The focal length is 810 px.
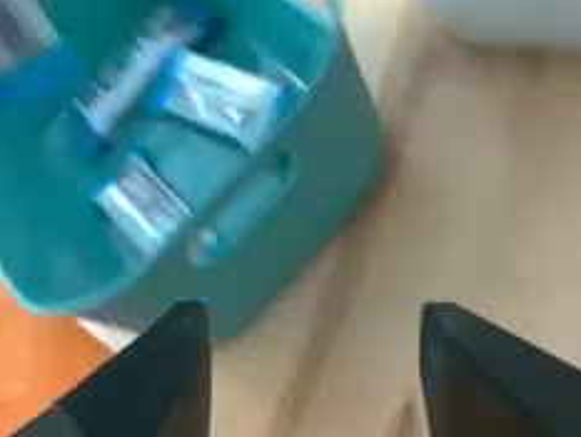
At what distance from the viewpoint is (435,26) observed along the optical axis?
0.332m

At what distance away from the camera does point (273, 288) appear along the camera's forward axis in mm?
299

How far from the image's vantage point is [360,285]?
29.6 cm

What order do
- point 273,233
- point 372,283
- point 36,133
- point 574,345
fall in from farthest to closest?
point 36,133, point 372,283, point 273,233, point 574,345

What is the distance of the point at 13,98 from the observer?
392 mm

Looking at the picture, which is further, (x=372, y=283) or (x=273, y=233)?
(x=372, y=283)

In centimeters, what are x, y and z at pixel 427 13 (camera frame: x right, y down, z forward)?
(5.6, -8.5, 33.7)

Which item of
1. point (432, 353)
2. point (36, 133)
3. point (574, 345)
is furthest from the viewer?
point (36, 133)

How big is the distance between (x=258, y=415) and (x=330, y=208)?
0.258 ft

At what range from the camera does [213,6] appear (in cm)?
38.5

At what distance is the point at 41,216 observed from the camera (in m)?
0.336

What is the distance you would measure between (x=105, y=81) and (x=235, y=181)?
185mm

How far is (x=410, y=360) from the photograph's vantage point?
27.5cm

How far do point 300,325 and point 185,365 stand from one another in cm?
21.7

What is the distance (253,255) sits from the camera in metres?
0.275

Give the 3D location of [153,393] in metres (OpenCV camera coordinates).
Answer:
(-0.013, 0.017, 0.077)

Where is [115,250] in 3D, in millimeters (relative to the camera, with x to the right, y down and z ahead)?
(-77, 14, 350)

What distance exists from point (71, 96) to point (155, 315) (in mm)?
186

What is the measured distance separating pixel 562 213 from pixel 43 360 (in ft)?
0.664

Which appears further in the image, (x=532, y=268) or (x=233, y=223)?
(x=233, y=223)

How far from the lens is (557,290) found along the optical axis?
0.262 meters

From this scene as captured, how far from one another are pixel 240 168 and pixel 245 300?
6.9 centimetres

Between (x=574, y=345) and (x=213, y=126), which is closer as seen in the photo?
(x=574, y=345)
